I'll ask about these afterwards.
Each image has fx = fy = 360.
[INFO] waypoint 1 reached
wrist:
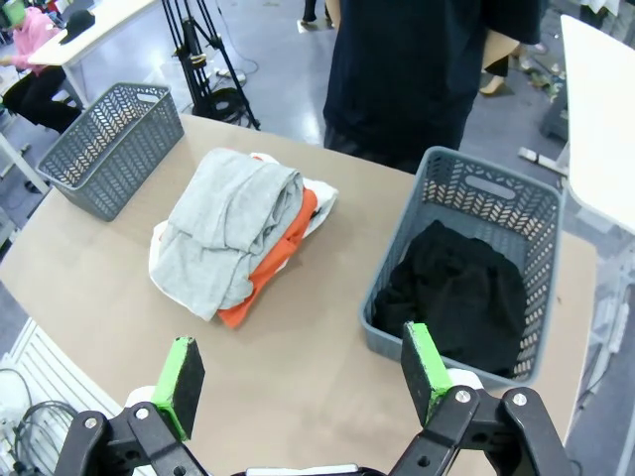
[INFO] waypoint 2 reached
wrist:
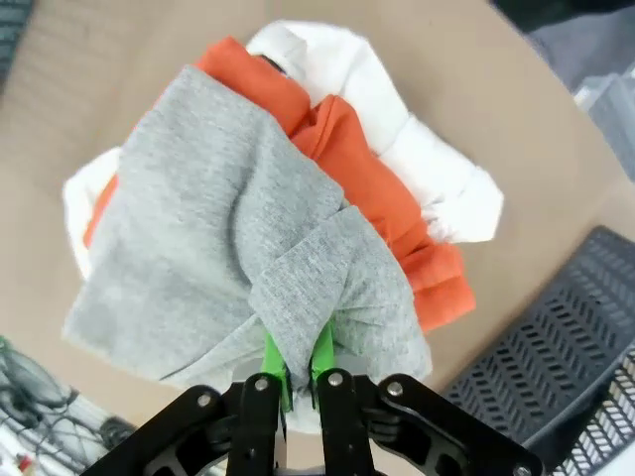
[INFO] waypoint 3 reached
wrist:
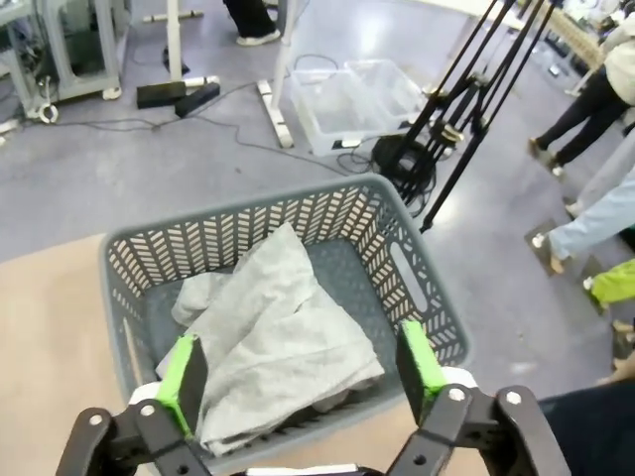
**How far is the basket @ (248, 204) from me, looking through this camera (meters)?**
0.342 m

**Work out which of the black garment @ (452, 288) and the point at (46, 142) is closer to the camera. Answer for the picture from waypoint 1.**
The black garment @ (452, 288)

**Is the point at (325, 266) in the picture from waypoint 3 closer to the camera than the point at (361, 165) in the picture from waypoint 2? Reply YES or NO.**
NO

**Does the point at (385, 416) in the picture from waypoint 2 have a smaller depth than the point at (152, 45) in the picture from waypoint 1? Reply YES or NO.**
YES

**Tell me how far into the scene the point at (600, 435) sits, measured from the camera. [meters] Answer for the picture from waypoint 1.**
1.046 m

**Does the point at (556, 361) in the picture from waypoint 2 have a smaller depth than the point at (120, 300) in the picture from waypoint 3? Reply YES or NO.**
YES

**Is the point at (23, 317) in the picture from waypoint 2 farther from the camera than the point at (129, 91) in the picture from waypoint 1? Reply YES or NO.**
NO

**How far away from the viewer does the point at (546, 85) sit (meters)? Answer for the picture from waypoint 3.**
2.934 m

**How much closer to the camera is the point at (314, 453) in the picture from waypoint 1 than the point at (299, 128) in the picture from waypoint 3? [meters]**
1.390 m

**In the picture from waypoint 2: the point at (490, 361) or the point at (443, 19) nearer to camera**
The point at (443, 19)

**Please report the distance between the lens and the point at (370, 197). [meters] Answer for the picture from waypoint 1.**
0.632 m

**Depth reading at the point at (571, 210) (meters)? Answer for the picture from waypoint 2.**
0.274 m

